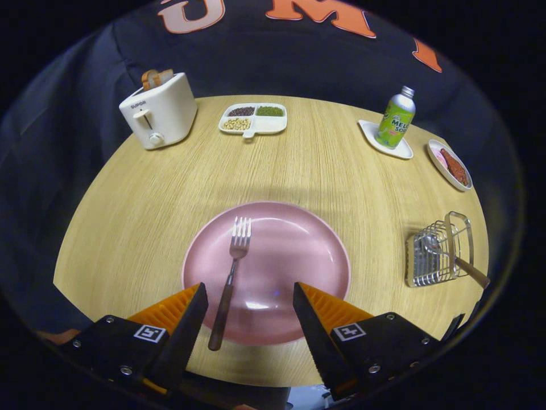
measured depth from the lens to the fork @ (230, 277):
8.3 inches
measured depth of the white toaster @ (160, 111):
10.8 inches
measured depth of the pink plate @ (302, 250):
9.4 inches
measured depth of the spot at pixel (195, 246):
8.7 inches
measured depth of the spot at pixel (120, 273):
8.1 inches
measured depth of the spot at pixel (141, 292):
7.6 inches
